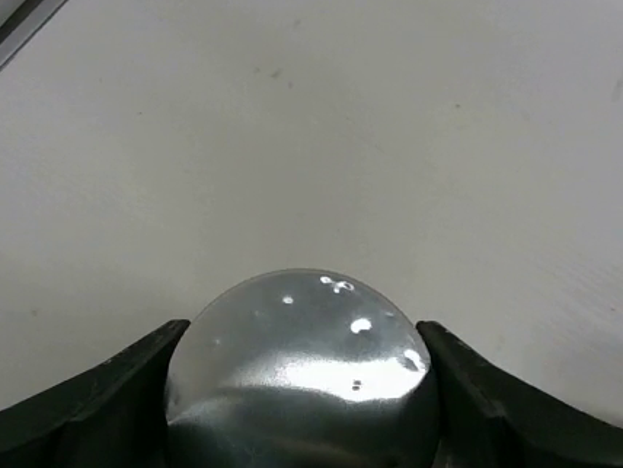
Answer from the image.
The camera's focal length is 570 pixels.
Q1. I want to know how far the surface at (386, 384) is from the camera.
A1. 0.108 meters from the camera.

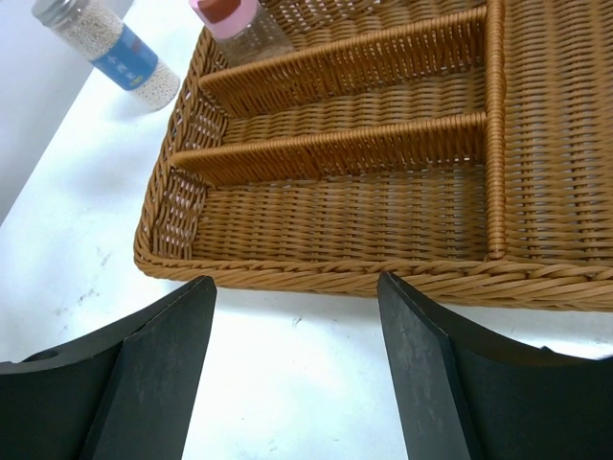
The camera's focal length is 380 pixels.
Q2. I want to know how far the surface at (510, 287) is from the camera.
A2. 0.176 meters from the camera.

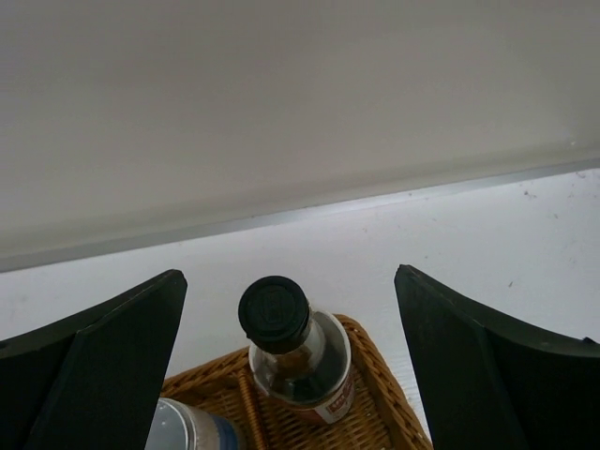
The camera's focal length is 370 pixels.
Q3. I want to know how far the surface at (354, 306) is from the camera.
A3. 0.424 meters from the camera.

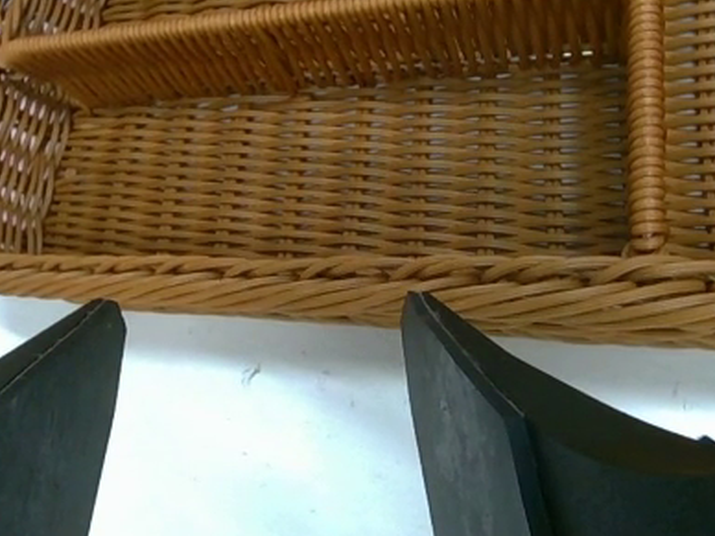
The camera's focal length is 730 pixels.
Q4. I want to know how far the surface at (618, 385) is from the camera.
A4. 0.236 meters from the camera.

